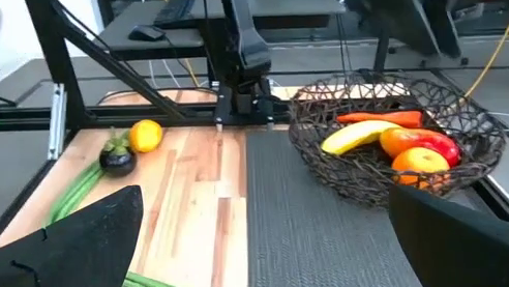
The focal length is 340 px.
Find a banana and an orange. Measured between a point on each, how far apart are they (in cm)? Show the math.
Banana: pixel (361, 133), depth ≈ 59.3 cm
Orange: pixel (145, 134), depth ≈ 63.4 cm
Offset across the image ≈ 39.4 cm
Depth offset = 63.4 - 59.3 = 4.1 cm
Total distance = √(offset across the image² + depth offset²) = √(39.4² + 4.1²) = 39.6 cm
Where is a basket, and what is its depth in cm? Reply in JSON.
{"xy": [357, 172], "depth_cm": 45.3}
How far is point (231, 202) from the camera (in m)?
0.528
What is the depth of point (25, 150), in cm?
71.6
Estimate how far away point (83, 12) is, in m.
3.362
